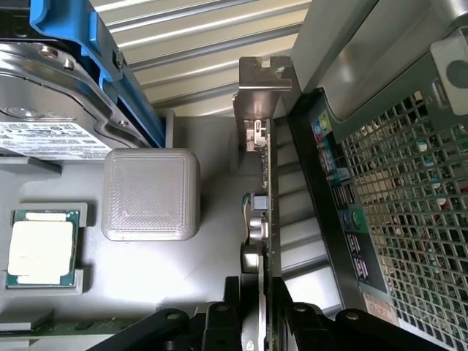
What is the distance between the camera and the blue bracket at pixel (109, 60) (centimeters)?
About 9.5 cm from the camera.
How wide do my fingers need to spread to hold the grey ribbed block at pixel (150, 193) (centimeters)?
That'd be about 2.8 cm.
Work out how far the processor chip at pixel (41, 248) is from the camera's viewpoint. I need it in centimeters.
Somewhere near 20.0 cm.
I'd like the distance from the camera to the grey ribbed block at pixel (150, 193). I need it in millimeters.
Around 80 mm.
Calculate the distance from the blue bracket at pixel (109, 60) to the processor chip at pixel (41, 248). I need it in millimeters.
Roughly 166 mm in a straight line.
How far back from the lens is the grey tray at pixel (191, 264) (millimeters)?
Depth: 216 mm.
